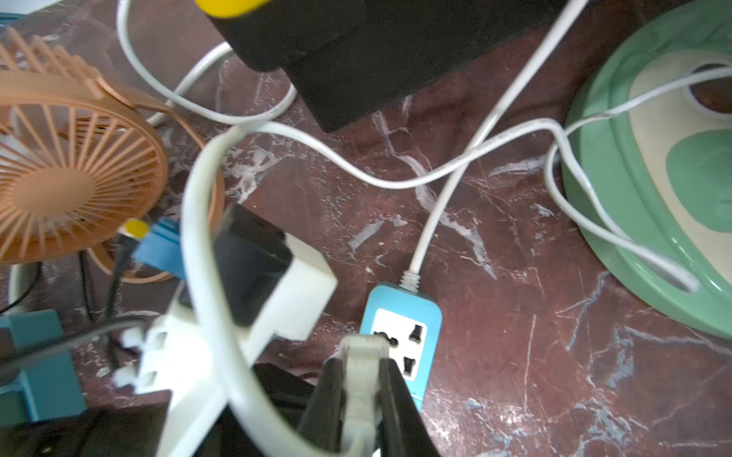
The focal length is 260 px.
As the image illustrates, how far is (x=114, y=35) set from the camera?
281 mm

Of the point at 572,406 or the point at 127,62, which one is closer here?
the point at 572,406

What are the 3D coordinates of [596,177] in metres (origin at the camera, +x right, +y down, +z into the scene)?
(0.156, -0.030, 0.169)

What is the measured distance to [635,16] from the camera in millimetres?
200

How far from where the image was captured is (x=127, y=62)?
27.3 centimetres

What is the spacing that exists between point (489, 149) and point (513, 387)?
0.157m

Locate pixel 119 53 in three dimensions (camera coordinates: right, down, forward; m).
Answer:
(-0.261, -0.174, 0.276)

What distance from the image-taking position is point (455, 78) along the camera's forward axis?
21.5cm

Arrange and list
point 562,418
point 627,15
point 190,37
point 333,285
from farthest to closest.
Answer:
point 190,37
point 627,15
point 562,418
point 333,285

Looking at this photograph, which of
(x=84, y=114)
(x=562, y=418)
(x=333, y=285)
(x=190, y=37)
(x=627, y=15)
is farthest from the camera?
(x=190, y=37)

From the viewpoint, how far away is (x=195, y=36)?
0.863 ft

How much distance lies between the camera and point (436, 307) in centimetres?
16.6

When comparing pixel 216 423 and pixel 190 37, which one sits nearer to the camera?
pixel 216 423

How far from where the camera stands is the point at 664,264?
156 mm

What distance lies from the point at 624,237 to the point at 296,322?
204 millimetres

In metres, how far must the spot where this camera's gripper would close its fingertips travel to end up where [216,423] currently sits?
0.065

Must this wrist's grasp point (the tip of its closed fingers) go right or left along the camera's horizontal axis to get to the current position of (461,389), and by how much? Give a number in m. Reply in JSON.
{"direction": "right", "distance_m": 0.072}

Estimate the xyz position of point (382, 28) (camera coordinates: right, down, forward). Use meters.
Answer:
(0.011, -0.097, 0.136)

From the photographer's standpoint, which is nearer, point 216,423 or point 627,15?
point 216,423

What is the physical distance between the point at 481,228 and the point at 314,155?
5.84 inches

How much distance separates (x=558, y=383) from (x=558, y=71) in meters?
0.218

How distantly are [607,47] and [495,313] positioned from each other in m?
0.213

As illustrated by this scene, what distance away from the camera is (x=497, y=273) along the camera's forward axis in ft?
0.626

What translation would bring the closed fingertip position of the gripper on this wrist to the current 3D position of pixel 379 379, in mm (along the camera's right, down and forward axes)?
(6, -3, -10)

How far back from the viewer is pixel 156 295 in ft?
0.756

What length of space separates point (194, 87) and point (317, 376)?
0.909ft

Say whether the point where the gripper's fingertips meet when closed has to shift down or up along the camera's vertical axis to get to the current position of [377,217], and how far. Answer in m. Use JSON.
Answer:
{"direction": "up", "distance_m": 0.057}
